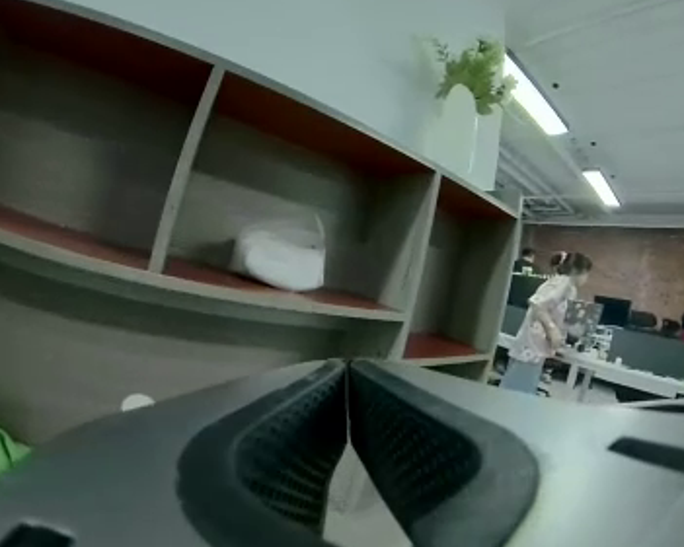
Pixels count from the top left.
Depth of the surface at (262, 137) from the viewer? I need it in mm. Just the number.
380

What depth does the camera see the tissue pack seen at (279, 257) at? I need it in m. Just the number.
0.331

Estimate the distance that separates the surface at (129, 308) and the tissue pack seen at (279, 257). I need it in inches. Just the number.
8.3

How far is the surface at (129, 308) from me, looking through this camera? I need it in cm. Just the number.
33.5

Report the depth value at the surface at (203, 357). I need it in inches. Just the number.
15.6

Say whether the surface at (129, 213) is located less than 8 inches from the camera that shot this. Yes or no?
no

